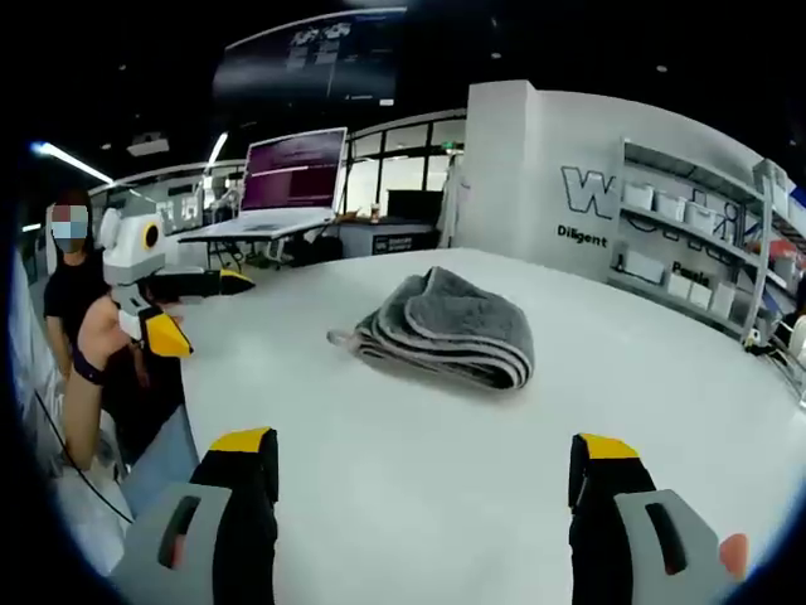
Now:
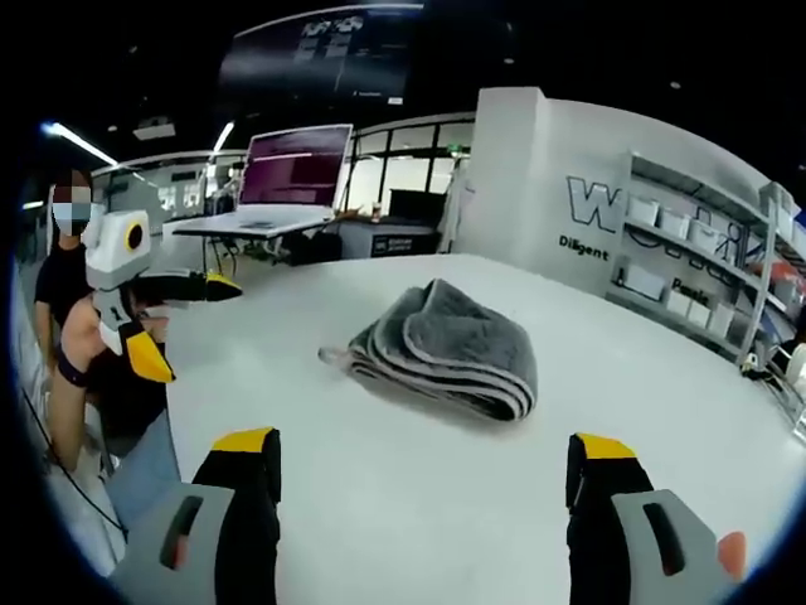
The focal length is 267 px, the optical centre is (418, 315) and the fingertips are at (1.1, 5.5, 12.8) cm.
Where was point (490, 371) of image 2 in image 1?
[487, 341]
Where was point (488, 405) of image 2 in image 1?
[487, 375]
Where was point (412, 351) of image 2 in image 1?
[414, 329]
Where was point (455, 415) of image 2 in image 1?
[457, 386]
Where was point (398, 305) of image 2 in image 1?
[399, 292]
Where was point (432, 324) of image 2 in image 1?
[431, 304]
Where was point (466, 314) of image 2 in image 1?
[463, 295]
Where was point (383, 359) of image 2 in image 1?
[388, 338]
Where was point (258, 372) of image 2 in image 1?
[270, 359]
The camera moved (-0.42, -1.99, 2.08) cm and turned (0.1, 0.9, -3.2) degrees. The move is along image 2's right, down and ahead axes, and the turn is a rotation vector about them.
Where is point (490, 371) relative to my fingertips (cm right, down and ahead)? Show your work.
Same point in image 1: (487, 341)
Lens distortion: small
With the camera's turn undone = (487, 341) rotated by (-0.1, -0.9, 3.2) degrees = (481, 345)
Parallax in y = 345 - 371 = -26 px
Pixels from centre = 345 - 315 = 30 px
Depth = (focal length * move down - pixels from centre * move ahead) / parallax = (267 * (-1.99) - 30 * 2.08) / (-26) = (-531.33 - 62.4) / (-26) = -593.73 / (-26) = 22.8 cm
Right of the camera ~ 6.4 cm
Down from the camera ~ 5.0 cm
Offset = (right, down, depth) - fingertips = (6.4, 5.0, 22.8) - (1.1, 5.5, 12.8) = (5.3, -0.5, 10.0) cm
Would closing now pinch that exact spot? no
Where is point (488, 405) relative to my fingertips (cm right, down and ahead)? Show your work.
Same point in image 1: (487, 375)
Lens distortion: too large to triangulate
Depth ~ 23.6 cm
Right of the camera ~ 6.5 cm
Down from the camera ~ 8.5 cm
Offset = (right, down, depth) - fingertips = (6.5, 8.5, 23.6) - (1.1, 5.5, 12.8) = (5.4, 3.0, 10.8) cm
Would closing now pinch that exact spot? no
